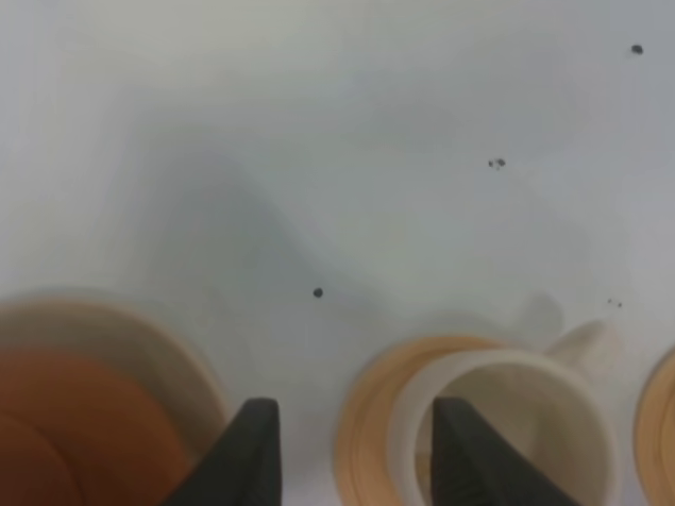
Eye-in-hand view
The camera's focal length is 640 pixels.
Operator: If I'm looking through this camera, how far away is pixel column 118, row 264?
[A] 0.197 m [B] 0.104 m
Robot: [A]
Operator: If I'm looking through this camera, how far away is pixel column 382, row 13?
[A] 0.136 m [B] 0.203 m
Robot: [B]
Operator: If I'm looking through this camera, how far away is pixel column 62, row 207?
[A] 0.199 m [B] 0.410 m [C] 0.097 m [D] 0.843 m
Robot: [A]
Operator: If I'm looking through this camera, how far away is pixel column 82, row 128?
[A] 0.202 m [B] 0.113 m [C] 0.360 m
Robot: [A]
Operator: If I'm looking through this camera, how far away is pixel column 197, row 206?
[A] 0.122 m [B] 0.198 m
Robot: [B]
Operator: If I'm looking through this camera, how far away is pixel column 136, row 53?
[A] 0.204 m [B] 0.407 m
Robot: [A]
